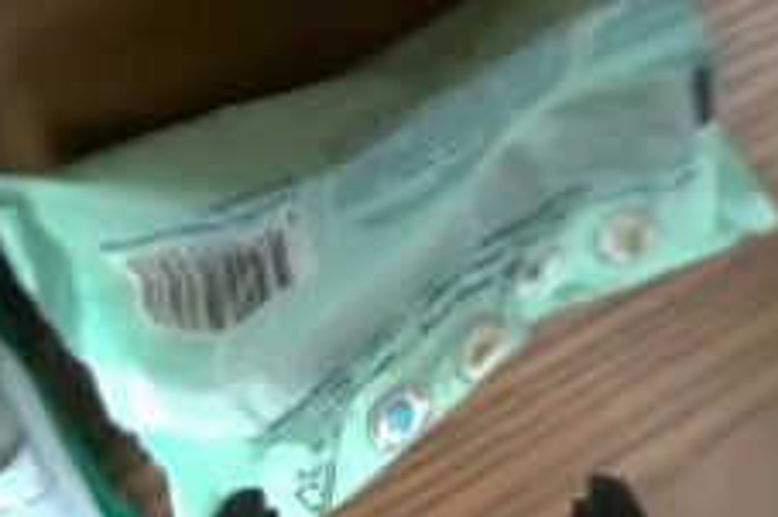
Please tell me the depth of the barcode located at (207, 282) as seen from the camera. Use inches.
About 5.8 inches.
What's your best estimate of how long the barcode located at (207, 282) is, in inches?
About 0.8 inches.
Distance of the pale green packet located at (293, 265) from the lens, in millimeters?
About 153 millimeters.
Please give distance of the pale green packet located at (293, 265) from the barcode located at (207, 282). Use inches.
About 0.5 inches.
